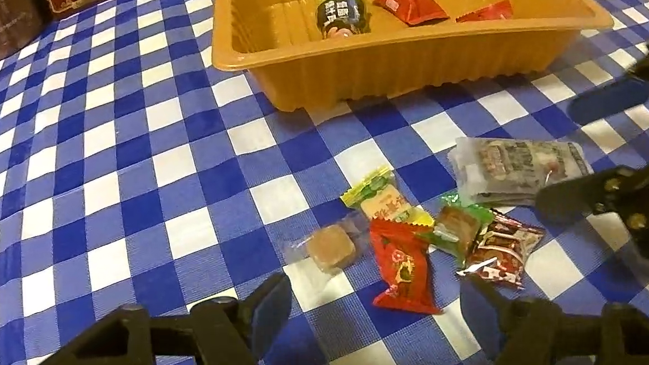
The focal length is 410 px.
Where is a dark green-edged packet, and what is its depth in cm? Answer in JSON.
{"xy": [339, 16], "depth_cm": 31.4}
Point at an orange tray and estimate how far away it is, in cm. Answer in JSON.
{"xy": [532, 50], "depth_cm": 27.4}
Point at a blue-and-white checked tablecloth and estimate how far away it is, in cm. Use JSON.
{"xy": [110, 139], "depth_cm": 25.5}
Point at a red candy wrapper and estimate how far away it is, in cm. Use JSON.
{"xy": [402, 270], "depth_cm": 18.8}
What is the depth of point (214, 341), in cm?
7.6
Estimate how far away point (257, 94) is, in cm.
28.6
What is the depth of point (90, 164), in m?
0.240
